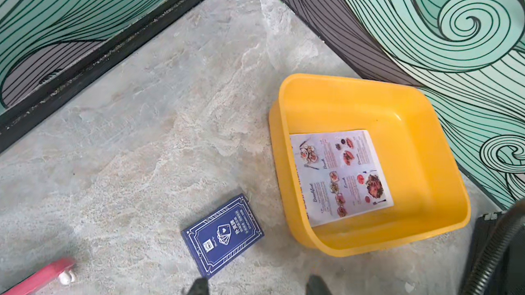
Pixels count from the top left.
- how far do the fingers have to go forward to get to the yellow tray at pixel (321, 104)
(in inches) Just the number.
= 15.8
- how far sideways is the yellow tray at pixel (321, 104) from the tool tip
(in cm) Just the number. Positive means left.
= -11.6
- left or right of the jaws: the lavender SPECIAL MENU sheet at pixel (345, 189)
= right
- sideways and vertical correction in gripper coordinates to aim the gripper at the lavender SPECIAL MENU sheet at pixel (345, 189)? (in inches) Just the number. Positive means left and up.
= (-5.9, -8.1)
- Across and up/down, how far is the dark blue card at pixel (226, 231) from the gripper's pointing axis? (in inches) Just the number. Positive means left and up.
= (1.5, -6.8)
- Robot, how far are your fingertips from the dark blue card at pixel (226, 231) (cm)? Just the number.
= 26.1
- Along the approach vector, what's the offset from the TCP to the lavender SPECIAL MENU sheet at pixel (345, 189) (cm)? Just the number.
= 31.0
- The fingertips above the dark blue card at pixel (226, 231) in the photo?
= no
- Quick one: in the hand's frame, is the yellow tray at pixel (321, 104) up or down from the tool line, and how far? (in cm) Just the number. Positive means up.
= -9.8
